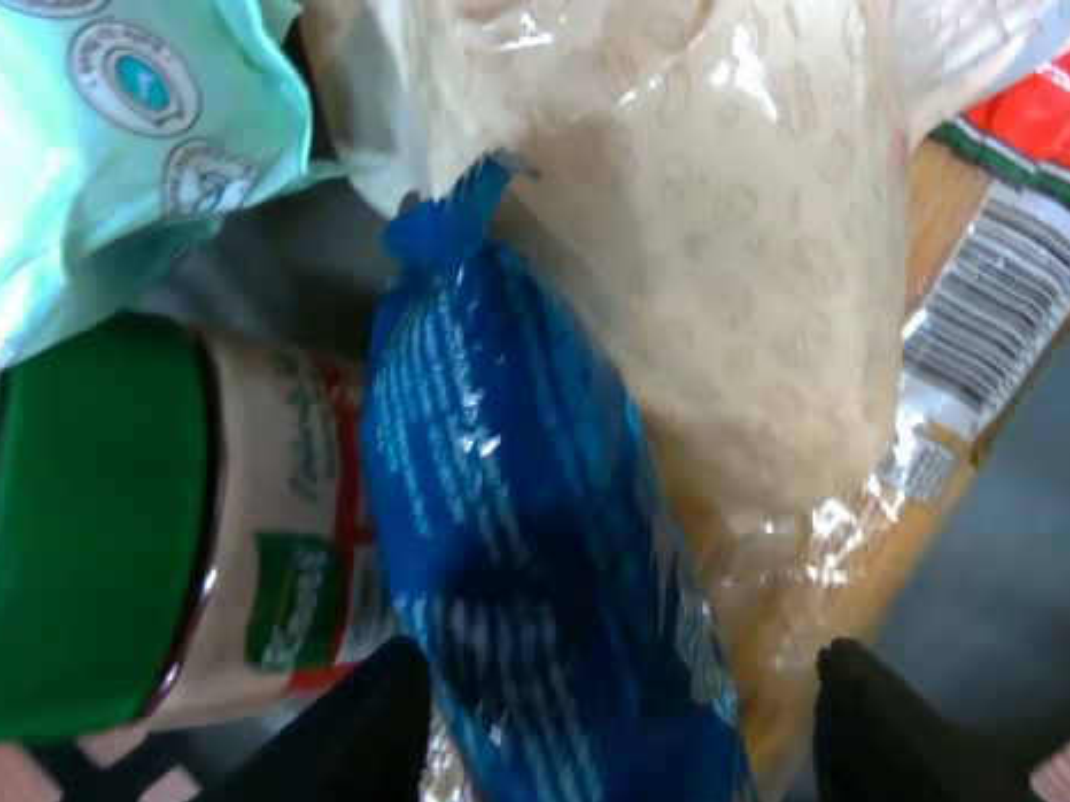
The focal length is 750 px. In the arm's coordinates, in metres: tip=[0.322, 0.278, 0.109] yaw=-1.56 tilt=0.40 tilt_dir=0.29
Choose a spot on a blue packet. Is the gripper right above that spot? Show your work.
Blue packet: pixel (543, 577)
Spot straight below the gripper: (650, 530)
Gap right in the picture ≈ -0.006 m
Gap up in the picture ≈ 0.016 m, ignoring height (the point only appears below the landing spot because of the viewpoint)
Picture right, in the arm's axes = (cos(yaw), sin(yaw)) = (cos(-1.56), sin(-1.56)) = (0.011, -1.000)
Picture up, in the arm's axes = (-sin(yaw), cos(yaw)) = (1.000, 0.011)
Move = gap right · picture right + gap up · picture up = -0.006 · (0.011, -1.000) + 0.016 · (1.000, 0.011) = (0.016, 0.006) m
Target = tip + move = (0.322, 0.278) + (0.016, 0.006) = (0.338, 0.284) m
Distance to move = √(0.016² + 0.006²) = 0.017 m
Lined up (within 0.02 m)? 0.017 < 0.02, so yes
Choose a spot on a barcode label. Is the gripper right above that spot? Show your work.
Barcode label: pixel (1027, 260)
Spot straight below the gripper: (650, 530)
Gap right in the picture ≈ 0.071 m
Gap up in the picture ≈ 0.060 m
Picture right, in the arm's axes = (cos(yaw), sin(yaw)) = (cos(-1.56), sin(-1.56)) = (0.011, -1.000)
Picture up, in the arm's axes = (-sin(yaw), cos(yaw)) = (1.000, 0.011)
Move = gap right · picture right + gap up · picture up = 0.071 · (0.011, -1.000) + 0.060 · (1.000, 0.011) = (0.061, -0.070) m
Target = tip + move = (0.322, 0.278) + (0.061, -0.070) = (0.383, 0.208) m
Distance to move = √(0.061² + (-0.070)²) = 0.093 m
Lined up (within 0.02 m)? 0.093 ≥ 0.02, so no
